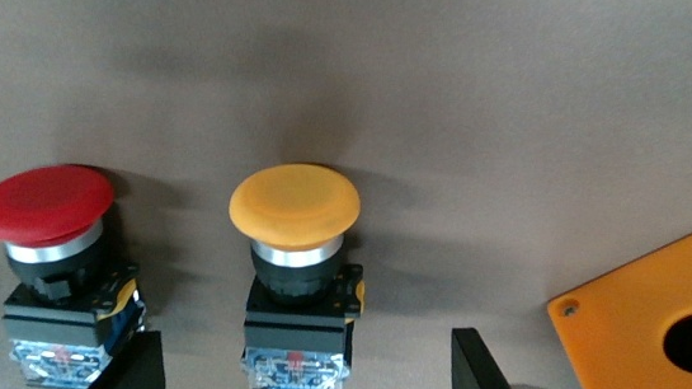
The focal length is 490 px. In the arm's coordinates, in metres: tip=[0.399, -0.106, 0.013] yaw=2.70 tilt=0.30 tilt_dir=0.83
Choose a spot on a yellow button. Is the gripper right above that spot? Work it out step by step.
Yellow button: pixel (292, 207)
Going straight down, the gripper lands at: (306, 338)
Error right in the image ≈ -0.002 m
Error up in the image ≈ 0.051 m
Image right, in the arm's axes = (cos(yaw), sin(yaw)) = (cos(2.70), sin(2.70)) = (-0.904, 0.427)
Image up, in the arm's axes = (-sin(yaw), cos(yaw)) = (-0.427, -0.904)
Move = error right × image right + error up × image up = -0.002 × (-0.904, 0.427) + 0.051 × (-0.427, -0.904) = (-0.020, -0.047) m
New position = tip + move = (0.399, -0.106) + (-0.020, -0.047) = (0.379, -0.153) m
Distance to move = √((-0.020)² + (-0.047)²) = 0.051 m
Lined up (within 0.02 m)? 0.051 ≥ 0.02, so no
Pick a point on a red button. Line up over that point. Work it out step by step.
Red button: pixel (41, 207)
Going straight down, the gripper lands at: (306, 338)
Error right in the image ≈ -0.079 m
Error up in the image ≈ 0.049 m
Image right, in the arm's axes = (cos(yaw), sin(yaw)) = (cos(2.70), sin(2.70)) = (-0.904, 0.427)
Image up, in the arm's axes = (-sin(yaw), cos(yaw)) = (-0.427, -0.904)
Move = error right × image right + error up × image up = -0.079 × (-0.904, 0.427) + 0.049 × (-0.427, -0.904) = (0.050, -0.078) m
New position = tip + move = (0.399, -0.106) + (0.050, -0.078) = (0.449, -0.184) m
Distance to move = √(0.050² + (-0.078)²) = 0.093 m
Lined up already (within 0.02 m)? 0.093 ≥ 0.02, so no
